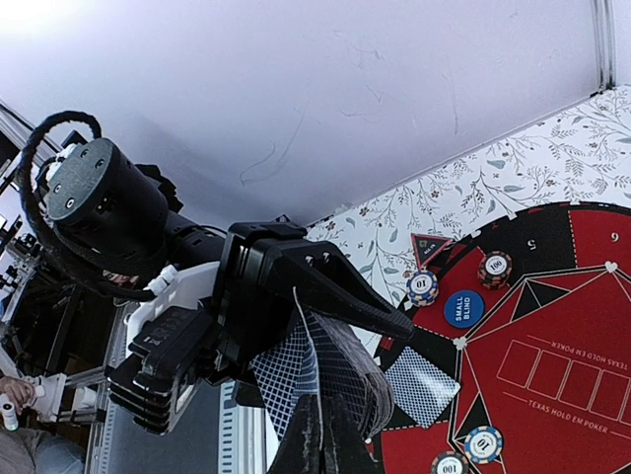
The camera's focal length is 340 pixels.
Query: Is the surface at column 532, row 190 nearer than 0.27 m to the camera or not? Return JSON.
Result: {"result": false}
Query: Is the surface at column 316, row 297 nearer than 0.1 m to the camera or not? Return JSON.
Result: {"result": false}
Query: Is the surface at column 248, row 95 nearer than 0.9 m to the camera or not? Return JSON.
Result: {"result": true}
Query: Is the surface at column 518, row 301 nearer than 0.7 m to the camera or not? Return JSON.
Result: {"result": true}
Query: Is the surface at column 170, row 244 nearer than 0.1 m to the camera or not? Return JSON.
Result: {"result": false}
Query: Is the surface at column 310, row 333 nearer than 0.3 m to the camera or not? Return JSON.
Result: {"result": true}
